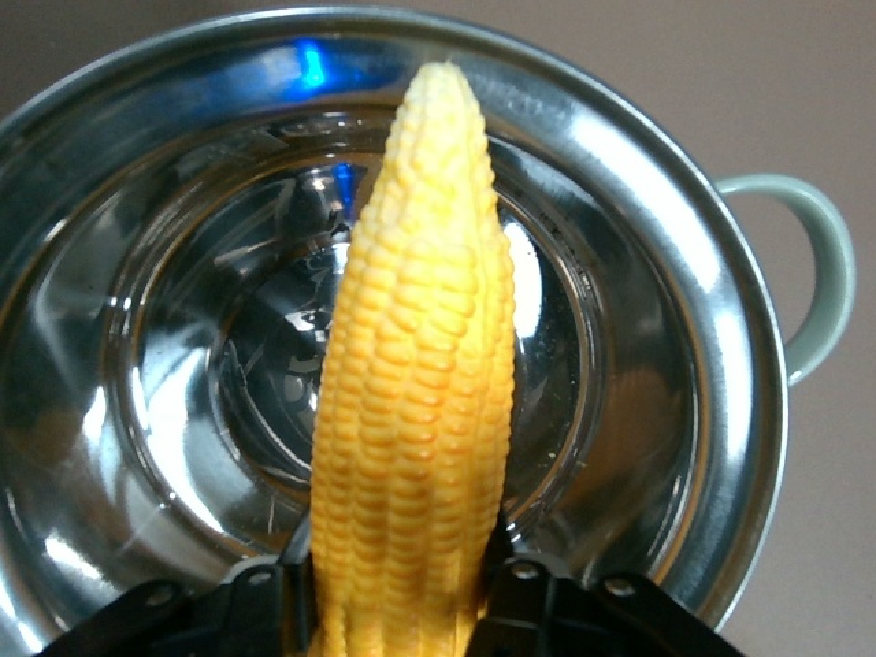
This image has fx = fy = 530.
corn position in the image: [419, 342]
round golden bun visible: false
